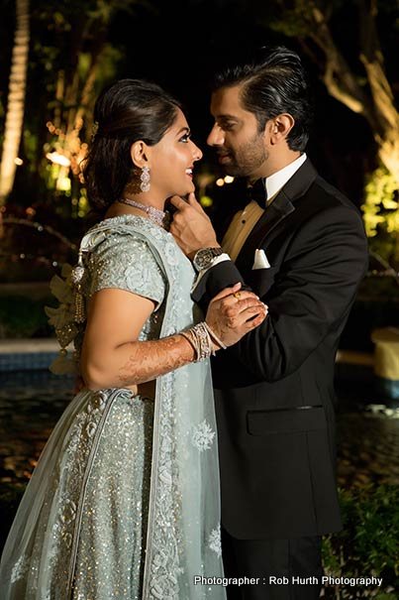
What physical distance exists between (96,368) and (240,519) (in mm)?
648

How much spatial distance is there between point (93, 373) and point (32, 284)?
526 inches

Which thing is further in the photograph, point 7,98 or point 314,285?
point 7,98

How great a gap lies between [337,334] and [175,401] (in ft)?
1.80

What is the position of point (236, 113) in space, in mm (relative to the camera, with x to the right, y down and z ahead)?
(107, -546, 3158)

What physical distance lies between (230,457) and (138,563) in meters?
0.40

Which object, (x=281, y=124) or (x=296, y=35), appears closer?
(x=281, y=124)

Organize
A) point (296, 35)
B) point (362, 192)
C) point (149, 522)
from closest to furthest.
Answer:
point (149, 522) → point (296, 35) → point (362, 192)

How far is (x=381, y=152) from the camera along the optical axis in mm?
14789

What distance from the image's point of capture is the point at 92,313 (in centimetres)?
269

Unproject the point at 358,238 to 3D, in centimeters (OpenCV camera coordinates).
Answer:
(45, -17, 302)

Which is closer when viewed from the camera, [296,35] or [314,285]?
[314,285]

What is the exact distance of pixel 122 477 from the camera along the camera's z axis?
282cm

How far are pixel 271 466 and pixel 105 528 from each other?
0.50 metres

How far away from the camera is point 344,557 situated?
3.86 metres

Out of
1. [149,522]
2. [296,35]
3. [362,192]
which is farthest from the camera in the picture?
[362,192]

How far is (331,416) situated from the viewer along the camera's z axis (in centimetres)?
311

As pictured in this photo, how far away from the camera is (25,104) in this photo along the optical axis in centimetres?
2447

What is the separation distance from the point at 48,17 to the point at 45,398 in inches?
543

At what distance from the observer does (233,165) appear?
10.6ft

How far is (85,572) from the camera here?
280 cm

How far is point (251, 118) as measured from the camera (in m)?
3.14

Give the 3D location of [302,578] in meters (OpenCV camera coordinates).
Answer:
(0.29, 0.77, 2.98)
